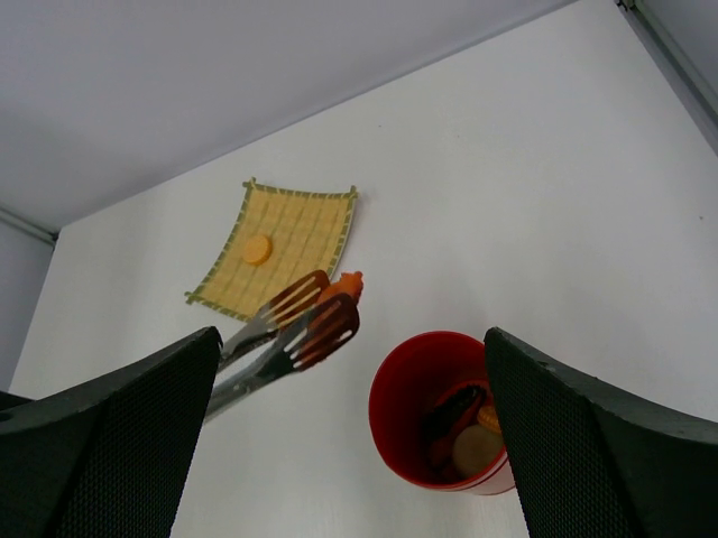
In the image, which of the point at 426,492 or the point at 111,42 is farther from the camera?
the point at 111,42

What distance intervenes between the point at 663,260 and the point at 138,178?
880mm

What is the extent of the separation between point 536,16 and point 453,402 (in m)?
0.58

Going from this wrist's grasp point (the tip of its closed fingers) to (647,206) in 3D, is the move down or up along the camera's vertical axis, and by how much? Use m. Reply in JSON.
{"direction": "up", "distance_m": 0.088}

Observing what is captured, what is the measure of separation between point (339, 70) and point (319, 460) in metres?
0.58

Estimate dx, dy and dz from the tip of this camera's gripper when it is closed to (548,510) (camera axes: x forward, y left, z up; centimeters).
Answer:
(-4.9, -4.7, -3.5)

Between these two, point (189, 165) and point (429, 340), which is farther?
point (189, 165)

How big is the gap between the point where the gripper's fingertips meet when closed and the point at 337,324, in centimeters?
12.3

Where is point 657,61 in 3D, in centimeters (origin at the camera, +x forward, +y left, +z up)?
(52.2, -36.0, 25.5)

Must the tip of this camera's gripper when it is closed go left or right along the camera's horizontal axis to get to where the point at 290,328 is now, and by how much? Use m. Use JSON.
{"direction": "left", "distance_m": 0.039}

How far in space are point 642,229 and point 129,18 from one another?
0.70 m

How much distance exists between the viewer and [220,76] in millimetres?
697

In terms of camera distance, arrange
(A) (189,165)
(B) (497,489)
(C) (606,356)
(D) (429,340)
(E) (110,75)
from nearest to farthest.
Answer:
1. (D) (429,340)
2. (B) (497,489)
3. (C) (606,356)
4. (E) (110,75)
5. (A) (189,165)

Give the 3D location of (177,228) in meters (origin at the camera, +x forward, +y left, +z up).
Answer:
(0.773, 0.320, 0.079)

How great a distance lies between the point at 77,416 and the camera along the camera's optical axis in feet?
0.25

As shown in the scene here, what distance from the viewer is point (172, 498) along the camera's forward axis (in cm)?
11.2

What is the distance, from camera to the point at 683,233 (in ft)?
1.38

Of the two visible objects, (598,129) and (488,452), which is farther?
(598,129)

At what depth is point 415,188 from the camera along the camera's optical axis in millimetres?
585

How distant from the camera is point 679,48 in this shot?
0.53 m

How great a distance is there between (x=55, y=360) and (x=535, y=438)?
87.6 cm

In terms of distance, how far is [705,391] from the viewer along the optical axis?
1.184 feet

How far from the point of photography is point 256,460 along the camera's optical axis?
1.673ft

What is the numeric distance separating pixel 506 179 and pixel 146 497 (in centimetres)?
51.5

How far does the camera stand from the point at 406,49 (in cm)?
68.3

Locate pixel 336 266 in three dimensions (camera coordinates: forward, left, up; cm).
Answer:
(57.5, 3.0, 0.8)

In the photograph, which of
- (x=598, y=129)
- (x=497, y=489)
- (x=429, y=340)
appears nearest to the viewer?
(x=429, y=340)
